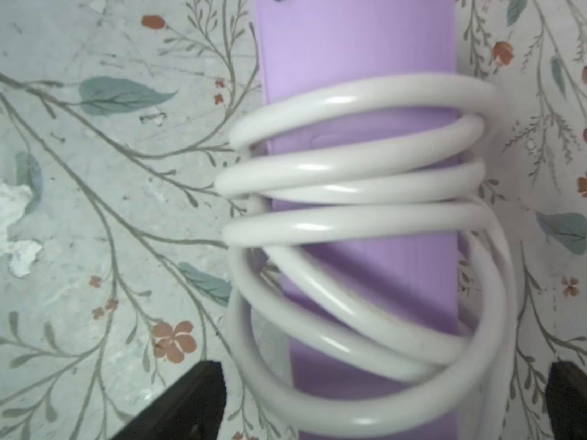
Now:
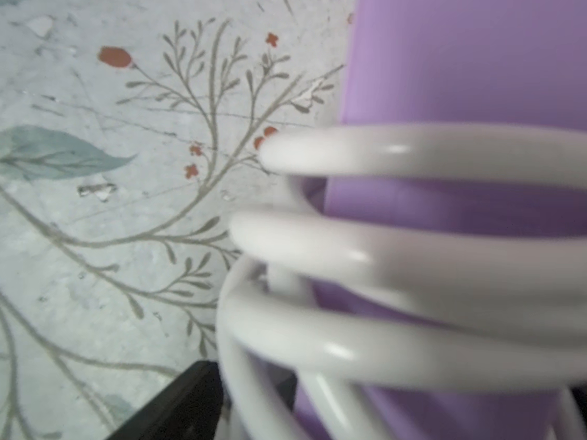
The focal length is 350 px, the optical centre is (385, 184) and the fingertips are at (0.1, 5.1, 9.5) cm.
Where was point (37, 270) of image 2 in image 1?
[119, 177]
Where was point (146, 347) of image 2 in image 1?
[203, 227]
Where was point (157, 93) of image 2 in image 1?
[186, 45]
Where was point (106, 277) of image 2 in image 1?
[168, 179]
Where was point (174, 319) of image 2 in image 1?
[220, 206]
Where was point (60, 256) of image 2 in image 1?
[134, 167]
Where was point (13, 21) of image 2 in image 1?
[79, 4]
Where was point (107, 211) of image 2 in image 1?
[162, 133]
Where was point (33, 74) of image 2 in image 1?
[98, 40]
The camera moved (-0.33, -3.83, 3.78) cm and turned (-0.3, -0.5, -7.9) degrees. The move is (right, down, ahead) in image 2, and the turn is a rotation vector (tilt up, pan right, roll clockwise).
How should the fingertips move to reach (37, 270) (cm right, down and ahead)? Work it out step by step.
Same point in image 1: (119, 177)
Lens distortion: small
Without the rotation = (119, 177) rotated by (0.3, 0.5, 7.9) degrees = (127, 139)
Disparity in y = 139 - 270 = -131 px
Pixels from centre = 139 - 184 = -45 px
Depth = (focal length · move down - pixels from centre · move ahead) / disparity = (350 · (-3.83) - (-45) · 3.78) / (-131) = (-1340.5 - (-170.1)) / (-131) = -1170.4 / (-131) = 8.9 cm
Right of the camera ≈ -8.9 cm
Down from the camera ≈ 2.0 cm
From the fingertips = (right, down, depth) - fingertips = (-8.9, 2.0, 8.9) - (0.1, 5.1, 9.5) = (-9.0, -3.1, -0.6) cm
Would closing now pinch that exact spot? no
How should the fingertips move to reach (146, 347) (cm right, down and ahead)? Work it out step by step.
Same point in image 1: (203, 227)
Lens distortion: small
Without the rotation = (203, 227) rotated by (0.3, 0.5, 7.9) degrees = (203, 200)
Disparity in y = 200 - 347 = -147 px
Pixels from centre = 200 - 184 = 16 px
Depth = (focal length · move down - pixels from centre · move ahead) / disparity = (350 · (-3.83) - 16 · 3.78) / (-147) = (-1340.5 - 60.48) / (-147) = -1400.98 / (-147) = 9.5 cm
Right of the camera ≈ -6.5 cm
Down from the camera ≈ 4.1 cm
From the fingertips = (right, down, depth) - fingertips = (-6.5, 4.1, 9.5) - (0.1, 5.1, 9.5) = (-6.6, -1.0, 0.0) cm
Would closing now pinch that exact spot? no
